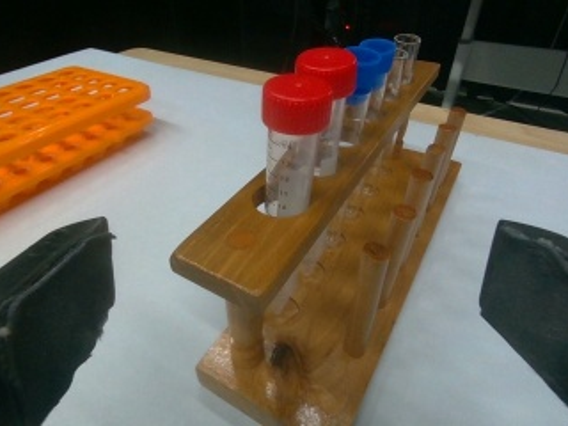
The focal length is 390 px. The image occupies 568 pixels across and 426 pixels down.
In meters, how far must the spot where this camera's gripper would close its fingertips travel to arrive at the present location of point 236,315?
0.05

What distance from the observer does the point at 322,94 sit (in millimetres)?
110

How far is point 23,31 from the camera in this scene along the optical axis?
3.303 feet

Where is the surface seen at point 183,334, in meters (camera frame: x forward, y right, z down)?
(0.196, -0.052, 0.063)

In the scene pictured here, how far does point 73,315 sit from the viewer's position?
0.227ft

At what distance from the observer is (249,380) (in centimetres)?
16.2

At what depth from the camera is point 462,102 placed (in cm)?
195.4

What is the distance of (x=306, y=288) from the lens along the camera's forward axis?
204 mm

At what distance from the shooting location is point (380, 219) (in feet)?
0.82

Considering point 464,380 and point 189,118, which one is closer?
point 464,380

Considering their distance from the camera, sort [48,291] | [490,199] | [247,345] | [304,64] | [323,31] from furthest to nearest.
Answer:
[323,31]
[490,199]
[247,345]
[304,64]
[48,291]

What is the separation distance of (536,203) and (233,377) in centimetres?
25.2

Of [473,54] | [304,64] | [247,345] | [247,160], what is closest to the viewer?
[304,64]

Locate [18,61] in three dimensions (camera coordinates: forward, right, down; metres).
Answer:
(1.012, -0.736, -0.422)

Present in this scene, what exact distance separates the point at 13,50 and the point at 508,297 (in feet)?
4.21

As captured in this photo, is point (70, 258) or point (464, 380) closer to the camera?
point (70, 258)

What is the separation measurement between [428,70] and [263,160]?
0.472 feet

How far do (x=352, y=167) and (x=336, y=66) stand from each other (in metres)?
0.05

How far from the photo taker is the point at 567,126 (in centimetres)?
174.4

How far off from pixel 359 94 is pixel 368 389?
13.0 centimetres

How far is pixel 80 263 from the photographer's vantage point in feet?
0.23

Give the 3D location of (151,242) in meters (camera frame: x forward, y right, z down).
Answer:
(0.251, -0.088, 0.019)

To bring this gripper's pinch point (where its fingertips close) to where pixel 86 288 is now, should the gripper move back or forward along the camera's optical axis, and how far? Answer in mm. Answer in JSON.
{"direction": "back", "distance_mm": 40}

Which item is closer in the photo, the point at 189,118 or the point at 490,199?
the point at 490,199

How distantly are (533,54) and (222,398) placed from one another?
1.67m

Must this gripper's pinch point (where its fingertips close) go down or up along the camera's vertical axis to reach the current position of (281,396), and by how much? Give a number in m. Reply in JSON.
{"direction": "down", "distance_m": 0.069}

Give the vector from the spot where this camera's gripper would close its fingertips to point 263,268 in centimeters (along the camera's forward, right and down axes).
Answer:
(0.5, -0.7, 1.1)
